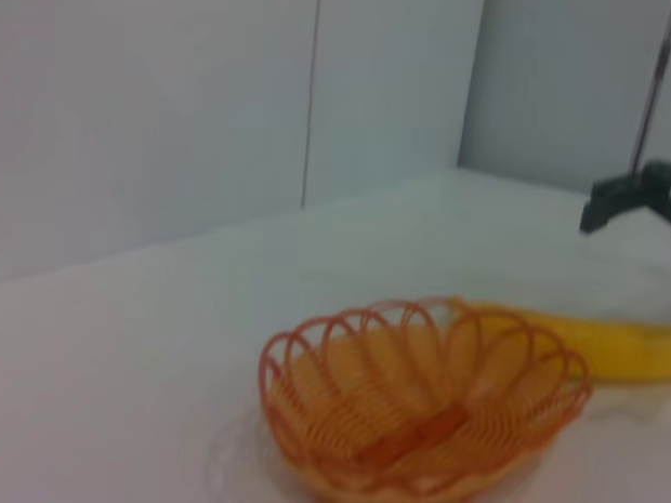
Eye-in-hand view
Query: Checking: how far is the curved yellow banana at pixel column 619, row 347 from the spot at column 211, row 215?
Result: I'd say 37 cm.
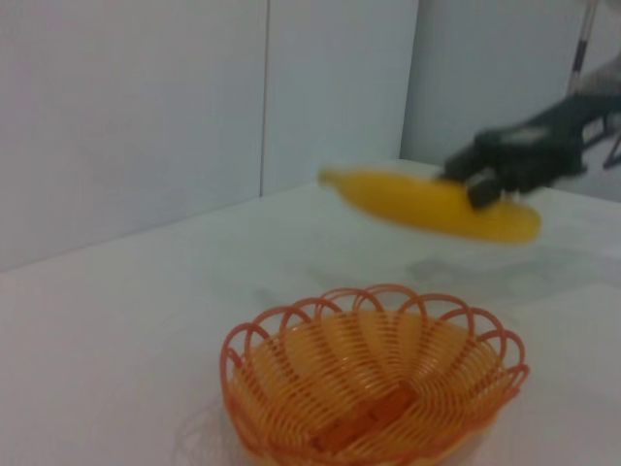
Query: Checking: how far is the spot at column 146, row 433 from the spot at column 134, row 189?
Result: I'd say 30 cm.
